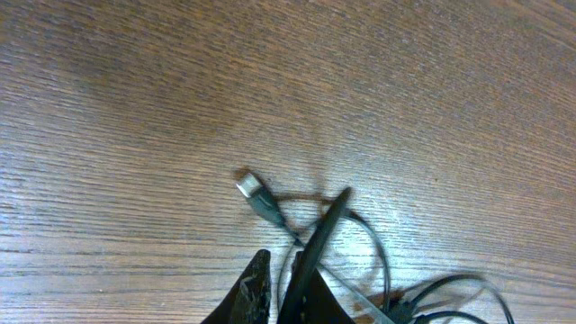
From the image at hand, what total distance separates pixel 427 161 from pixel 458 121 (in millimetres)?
25

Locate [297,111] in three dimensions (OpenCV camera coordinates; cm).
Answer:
(0.4, -2.2, 12.5)

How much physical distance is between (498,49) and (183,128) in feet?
0.493

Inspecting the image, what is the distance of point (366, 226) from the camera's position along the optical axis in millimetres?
158

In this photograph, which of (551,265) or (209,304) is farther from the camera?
(551,265)

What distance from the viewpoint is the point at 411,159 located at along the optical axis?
15.0cm

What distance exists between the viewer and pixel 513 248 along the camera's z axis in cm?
19.8

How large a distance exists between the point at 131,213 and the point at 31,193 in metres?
0.035

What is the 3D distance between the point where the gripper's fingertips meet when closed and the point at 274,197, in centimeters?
4.5

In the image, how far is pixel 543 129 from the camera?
16.6 centimetres

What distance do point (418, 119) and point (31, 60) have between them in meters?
0.155

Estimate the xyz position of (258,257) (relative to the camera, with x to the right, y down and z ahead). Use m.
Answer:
(-0.009, 0.028, 0.086)

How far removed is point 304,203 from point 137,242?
77 millimetres

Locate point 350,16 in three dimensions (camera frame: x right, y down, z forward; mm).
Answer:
(25, -59, 117)

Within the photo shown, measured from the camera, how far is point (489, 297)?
21.1cm

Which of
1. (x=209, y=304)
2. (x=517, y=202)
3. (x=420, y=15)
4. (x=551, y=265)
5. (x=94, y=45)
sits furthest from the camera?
(x=551, y=265)

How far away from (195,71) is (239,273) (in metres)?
0.098

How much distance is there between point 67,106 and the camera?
103mm

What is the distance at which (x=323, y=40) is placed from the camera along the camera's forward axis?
11.7 centimetres

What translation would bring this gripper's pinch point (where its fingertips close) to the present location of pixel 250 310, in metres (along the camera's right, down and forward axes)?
(-0.007, -0.003, -0.035)

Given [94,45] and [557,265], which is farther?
[557,265]

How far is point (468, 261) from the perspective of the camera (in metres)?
0.191

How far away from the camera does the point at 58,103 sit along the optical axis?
0.334 feet

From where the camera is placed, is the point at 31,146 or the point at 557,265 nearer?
the point at 31,146

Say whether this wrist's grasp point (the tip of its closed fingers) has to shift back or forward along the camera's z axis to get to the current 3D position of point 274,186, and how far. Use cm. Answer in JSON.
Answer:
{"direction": "forward", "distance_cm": 4.0}

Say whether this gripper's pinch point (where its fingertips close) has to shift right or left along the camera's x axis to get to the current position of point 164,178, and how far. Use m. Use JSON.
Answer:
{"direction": "left", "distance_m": 0.051}

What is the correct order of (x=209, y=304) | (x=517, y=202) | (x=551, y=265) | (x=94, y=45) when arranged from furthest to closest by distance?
(x=551, y=265), (x=517, y=202), (x=209, y=304), (x=94, y=45)
